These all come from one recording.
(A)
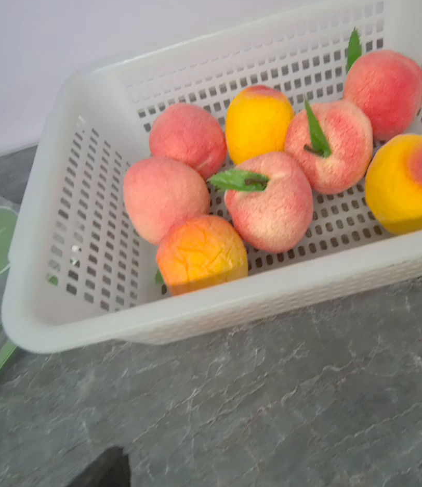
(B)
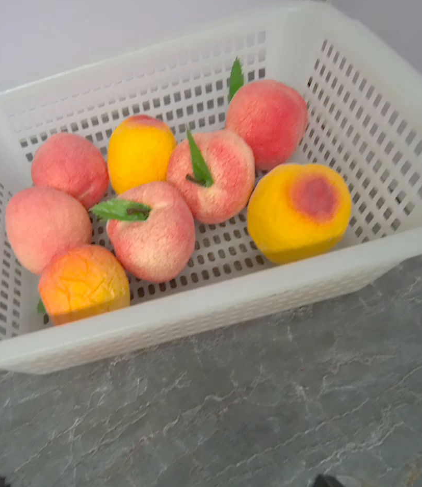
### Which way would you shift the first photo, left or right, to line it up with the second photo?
Left.

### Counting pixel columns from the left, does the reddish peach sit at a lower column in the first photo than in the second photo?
No.

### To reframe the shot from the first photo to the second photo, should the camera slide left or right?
Right.

